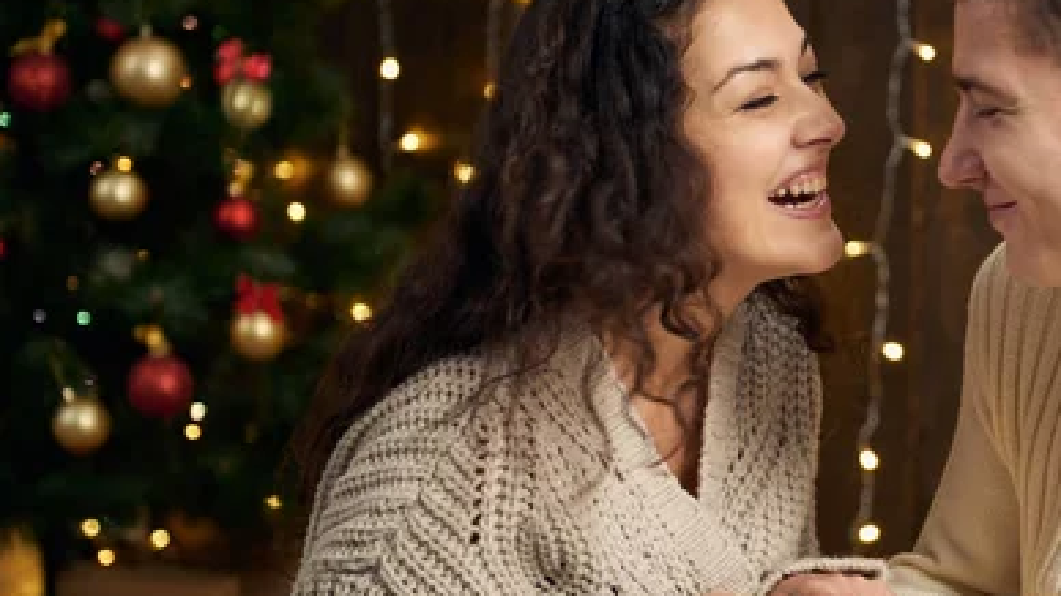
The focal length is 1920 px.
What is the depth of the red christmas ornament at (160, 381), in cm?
282.0
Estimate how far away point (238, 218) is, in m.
2.846
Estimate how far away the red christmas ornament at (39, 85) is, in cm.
277.3
